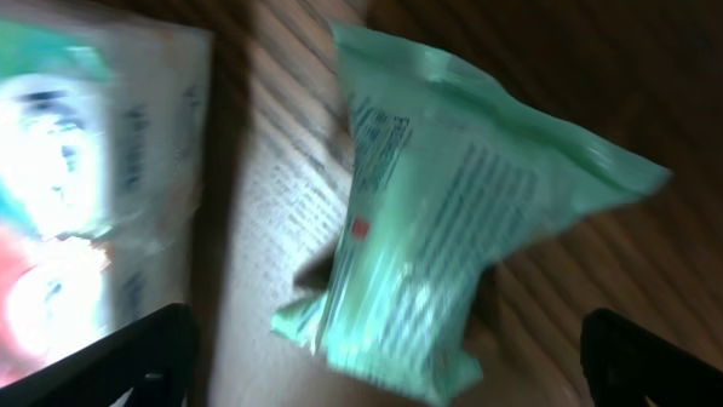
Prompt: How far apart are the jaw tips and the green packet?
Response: The green packet sits 4 centimetres from the gripper's fingertips.

